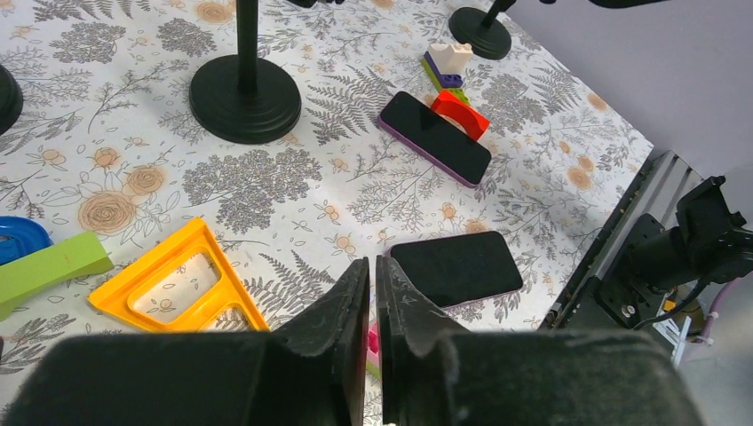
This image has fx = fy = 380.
- Measure longest side of the phone at (408, 120).
A) 27 cm B) 14 cm
- B)
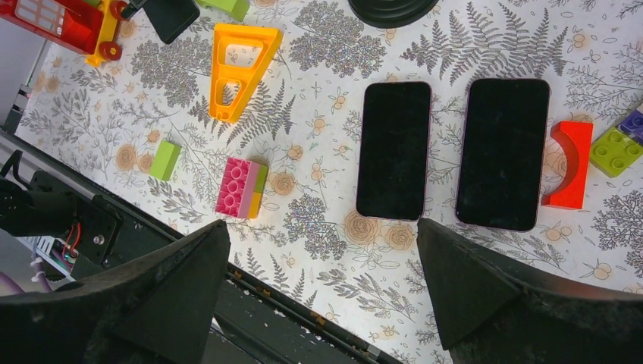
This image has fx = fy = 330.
- Measure longest side of the black phone at (391, 178).
A) 52 cm B) 14 cm C) 22 cm D) 34 cm
- B)
